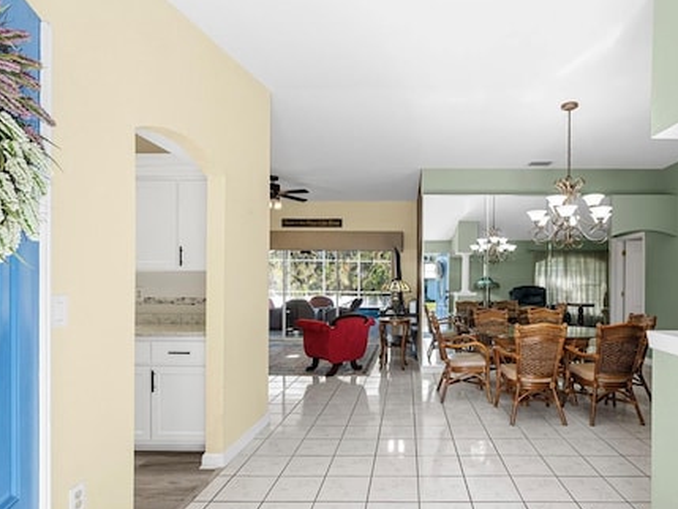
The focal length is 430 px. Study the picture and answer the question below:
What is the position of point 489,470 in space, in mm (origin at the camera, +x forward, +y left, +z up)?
(2793, -1067, -1529)

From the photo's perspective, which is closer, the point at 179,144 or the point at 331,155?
the point at 179,144

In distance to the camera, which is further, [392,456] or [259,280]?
[259,280]

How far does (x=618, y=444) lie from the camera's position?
10.1ft

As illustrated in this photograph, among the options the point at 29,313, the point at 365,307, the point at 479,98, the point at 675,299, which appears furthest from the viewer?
the point at 365,307

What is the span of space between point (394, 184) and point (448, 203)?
54.3 inches

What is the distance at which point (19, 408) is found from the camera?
50.6 inches

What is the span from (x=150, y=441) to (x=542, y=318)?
3.91 m

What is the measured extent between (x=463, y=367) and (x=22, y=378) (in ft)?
12.6

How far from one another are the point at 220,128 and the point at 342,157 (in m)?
2.92

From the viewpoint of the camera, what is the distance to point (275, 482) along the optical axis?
286 centimetres

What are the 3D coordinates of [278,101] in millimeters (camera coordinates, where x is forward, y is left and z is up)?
(4281, 521, 1425)

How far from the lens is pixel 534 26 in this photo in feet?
8.78

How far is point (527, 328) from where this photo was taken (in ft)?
11.6

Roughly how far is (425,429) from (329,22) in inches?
128

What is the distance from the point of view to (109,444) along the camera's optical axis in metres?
2.13

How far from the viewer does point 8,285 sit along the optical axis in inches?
50.6

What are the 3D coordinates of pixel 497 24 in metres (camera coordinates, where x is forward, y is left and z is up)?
(2.69, -1.02, 1.46)

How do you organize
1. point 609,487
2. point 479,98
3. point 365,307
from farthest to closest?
point 365,307, point 479,98, point 609,487

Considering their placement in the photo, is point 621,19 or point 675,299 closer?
point 621,19

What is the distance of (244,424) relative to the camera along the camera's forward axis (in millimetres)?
3529

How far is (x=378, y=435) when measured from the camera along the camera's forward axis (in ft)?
11.8

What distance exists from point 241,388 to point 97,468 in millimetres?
1495
